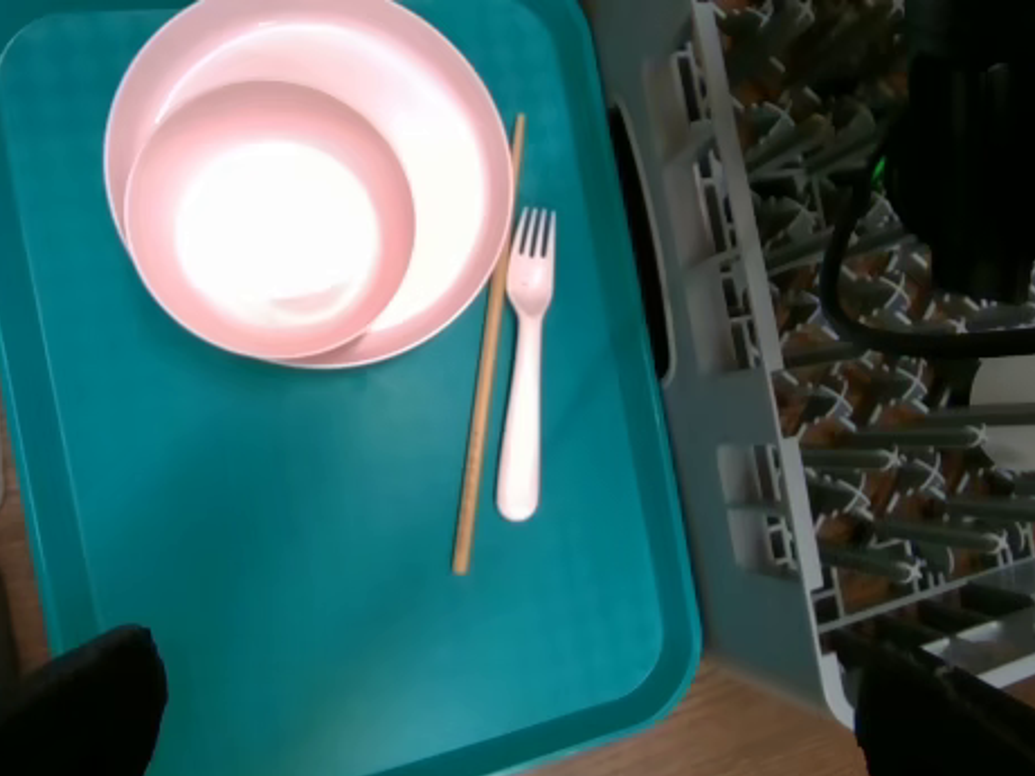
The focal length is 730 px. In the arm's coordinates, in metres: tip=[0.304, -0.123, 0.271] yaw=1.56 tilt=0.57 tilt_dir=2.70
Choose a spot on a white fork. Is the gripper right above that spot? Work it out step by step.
White fork: pixel (534, 262)
Where the gripper would land: (362, 506)
Error right in the image: about 0.085 m
Error up in the image: about 0.126 m
Image right, in the arm's axes = (cos(yaw), sin(yaw)) = (cos(1.56), sin(1.56)) = (0.011, 1.000)
Image up, in the arm's axes = (-sin(yaw), cos(yaw)) = (-1.000, 0.011)
Move = error right * image right + error up * image up = 0.085 * (0.011, 1.000) + 0.126 * (-1.000, 0.011) = (-0.125, 0.086) m
Target = tip + move = (0.304, -0.123) + (-0.125, 0.086) = (0.179, -0.037) m
Distance to move = sqrt((-0.125)^2 + 0.086^2) = 0.152 m
Lined up (within 0.02 m)? 0.152 >= 0.02, so no
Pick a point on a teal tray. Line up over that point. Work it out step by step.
Teal tray: pixel (244, 482)
Where the gripper would land: (362, 506)
Error right in the image: about -0.055 m
Error up in the image: about 0.011 m
Image right, in the arm's axes = (cos(yaw), sin(yaw)) = (cos(1.56), sin(1.56)) = (0.011, 1.000)
Image up, in the arm's axes = (-sin(yaw), cos(yaw)) = (-1.000, 0.011)
Move = error right * image right + error up * image up = -0.055 * (0.011, 1.000) + 0.011 * (-1.000, 0.011) = (-0.012, -0.055) m
Target = tip + move = (0.304, -0.123) + (-0.012, -0.055) = (0.292, -0.178) m
Distance to move = sqrt((-0.012)^2 + (-0.055)^2) = 0.056 m
Lined up before moving (within 0.02 m)? 0.056 >= 0.02, so no
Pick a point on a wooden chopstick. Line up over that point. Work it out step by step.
Wooden chopstick: pixel (518, 138)
Where the gripper would land: (362, 506)
Error right in the image: about 0.077 m
Error up in the image: about 0.193 m
Image right, in the arm's axes = (cos(yaw), sin(yaw)) = (cos(1.56), sin(1.56)) = (0.011, 1.000)
Image up, in the arm's axes = (-sin(yaw), cos(yaw)) = (-1.000, 0.011)
Move = error right * image right + error up * image up = 0.077 * (0.011, 1.000) + 0.193 * (-1.000, 0.011) = (-0.192, 0.079) m
Target = tip + move = (0.304, -0.123) + (-0.192, 0.079) = (0.112, -0.044) m
Distance to move = sqrt((-0.192)^2 + 0.079^2) = 0.208 m
Lined up before moving (within 0.02 m)? 0.208 >= 0.02, so no
